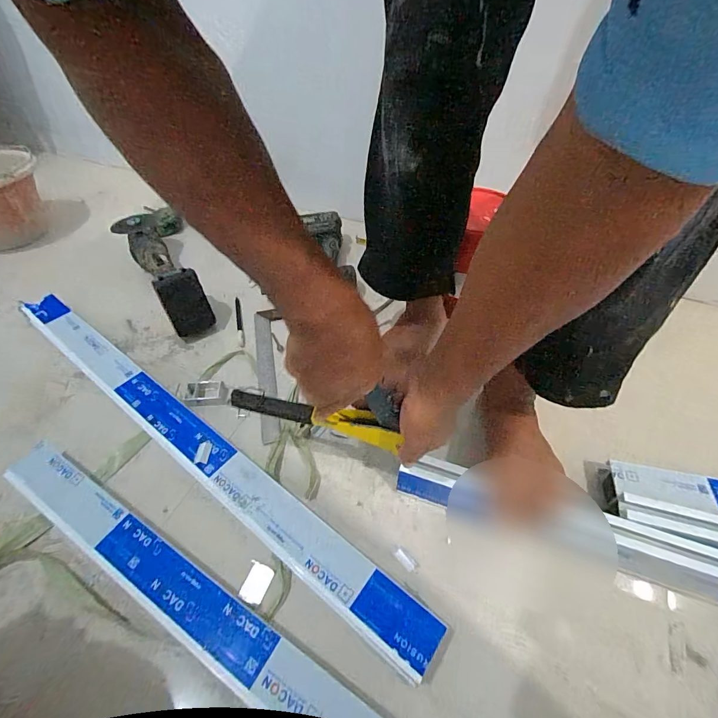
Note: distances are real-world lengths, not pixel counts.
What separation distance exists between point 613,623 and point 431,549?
0.210m

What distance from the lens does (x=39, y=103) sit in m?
1.171

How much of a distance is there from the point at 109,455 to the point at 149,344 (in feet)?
0.769

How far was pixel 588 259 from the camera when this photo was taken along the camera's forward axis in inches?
10.18

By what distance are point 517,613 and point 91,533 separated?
52.0 cm

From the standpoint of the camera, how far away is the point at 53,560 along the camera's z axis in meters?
0.491

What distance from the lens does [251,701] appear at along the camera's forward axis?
1.262 ft

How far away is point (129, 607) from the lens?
1.524ft

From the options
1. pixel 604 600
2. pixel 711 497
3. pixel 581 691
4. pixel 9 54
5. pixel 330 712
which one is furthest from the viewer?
pixel 9 54

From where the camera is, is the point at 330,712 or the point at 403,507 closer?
the point at 330,712

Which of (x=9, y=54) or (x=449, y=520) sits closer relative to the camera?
(x=449, y=520)

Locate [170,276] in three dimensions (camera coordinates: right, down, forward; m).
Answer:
(-0.342, -0.150, 0.711)

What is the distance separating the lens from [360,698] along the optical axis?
0.390 m

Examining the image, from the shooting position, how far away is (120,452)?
23.37 inches

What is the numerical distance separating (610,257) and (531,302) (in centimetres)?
5.7

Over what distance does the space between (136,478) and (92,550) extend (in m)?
0.107

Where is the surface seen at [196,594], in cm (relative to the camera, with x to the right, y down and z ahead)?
(-18.1, 26.1, 44.5)

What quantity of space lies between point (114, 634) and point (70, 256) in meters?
1.021

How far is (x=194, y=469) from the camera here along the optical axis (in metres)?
0.543

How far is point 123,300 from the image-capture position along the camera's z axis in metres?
1.232

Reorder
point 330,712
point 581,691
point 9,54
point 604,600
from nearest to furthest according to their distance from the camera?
point 330,712, point 581,691, point 604,600, point 9,54

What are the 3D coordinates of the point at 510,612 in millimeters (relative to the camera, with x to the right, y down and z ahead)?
(175, 293, 469)

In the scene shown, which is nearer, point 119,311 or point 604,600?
point 604,600
